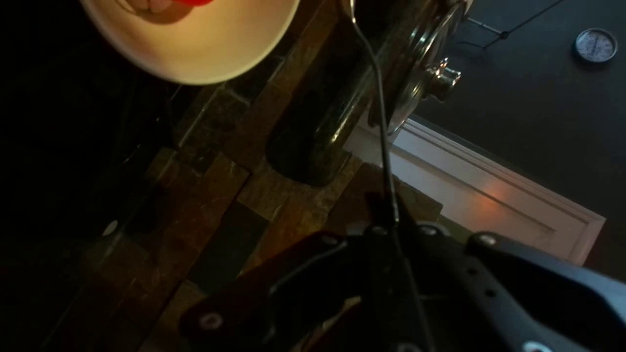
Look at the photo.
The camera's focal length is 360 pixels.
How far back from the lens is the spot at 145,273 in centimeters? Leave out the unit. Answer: 38.5
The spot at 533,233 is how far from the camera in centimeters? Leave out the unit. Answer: 189.3
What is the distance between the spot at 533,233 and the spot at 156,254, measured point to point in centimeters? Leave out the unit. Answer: 201.4
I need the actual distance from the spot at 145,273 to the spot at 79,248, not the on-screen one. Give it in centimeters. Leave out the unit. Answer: 7.5
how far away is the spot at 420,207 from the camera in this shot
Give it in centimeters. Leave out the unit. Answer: 37.1
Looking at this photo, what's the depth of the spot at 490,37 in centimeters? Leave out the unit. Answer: 248.3
